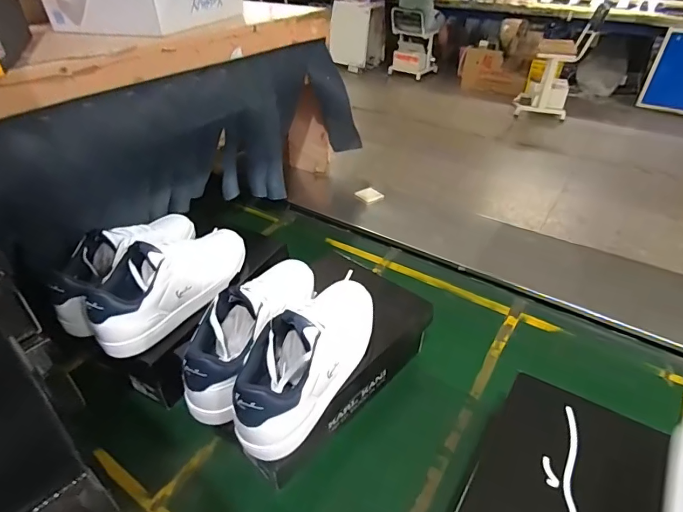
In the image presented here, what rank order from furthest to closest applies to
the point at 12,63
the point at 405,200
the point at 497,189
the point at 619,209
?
the point at 497,189
the point at 619,209
the point at 405,200
the point at 12,63

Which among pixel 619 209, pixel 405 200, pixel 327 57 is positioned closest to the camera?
pixel 327 57

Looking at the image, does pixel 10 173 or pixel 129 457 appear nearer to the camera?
pixel 10 173

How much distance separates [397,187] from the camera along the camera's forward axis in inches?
102.45

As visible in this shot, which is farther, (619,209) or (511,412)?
(619,209)

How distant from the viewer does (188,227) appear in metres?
0.812

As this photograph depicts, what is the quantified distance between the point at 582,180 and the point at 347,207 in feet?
6.207

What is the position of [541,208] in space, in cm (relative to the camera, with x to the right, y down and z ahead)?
(112.4, -26.5, 239.4)

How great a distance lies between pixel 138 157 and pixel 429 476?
701mm

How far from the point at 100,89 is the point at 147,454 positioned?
68.9 centimetres

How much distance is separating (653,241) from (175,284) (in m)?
2.304

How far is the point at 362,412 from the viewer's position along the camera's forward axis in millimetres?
728

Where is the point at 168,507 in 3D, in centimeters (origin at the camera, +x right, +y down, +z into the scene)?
(-23.1, 33.5, 56.8)

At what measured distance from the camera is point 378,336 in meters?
0.644

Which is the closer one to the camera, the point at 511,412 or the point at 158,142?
the point at 511,412

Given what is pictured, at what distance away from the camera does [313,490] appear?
0.669 meters

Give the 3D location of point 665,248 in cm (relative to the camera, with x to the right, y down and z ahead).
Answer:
(155.5, -3.8, 205.0)

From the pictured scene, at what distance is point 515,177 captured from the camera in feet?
8.927

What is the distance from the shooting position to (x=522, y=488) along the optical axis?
486mm

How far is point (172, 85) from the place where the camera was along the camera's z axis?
74.8 cm

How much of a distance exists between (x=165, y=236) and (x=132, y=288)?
0.126 metres

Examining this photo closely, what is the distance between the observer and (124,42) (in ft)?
2.169

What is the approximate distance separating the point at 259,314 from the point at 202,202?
0.601 metres
